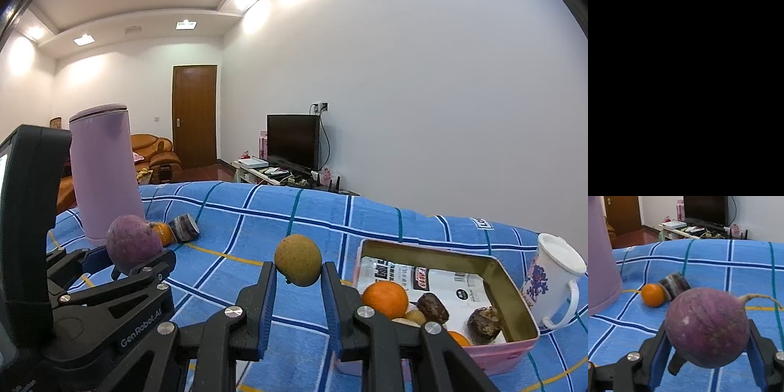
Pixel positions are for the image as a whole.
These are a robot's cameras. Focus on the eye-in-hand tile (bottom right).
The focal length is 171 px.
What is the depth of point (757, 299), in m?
0.259
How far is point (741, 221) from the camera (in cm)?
165.1
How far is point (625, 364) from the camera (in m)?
0.067
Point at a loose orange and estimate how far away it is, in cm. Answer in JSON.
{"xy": [653, 295], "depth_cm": 24.6}
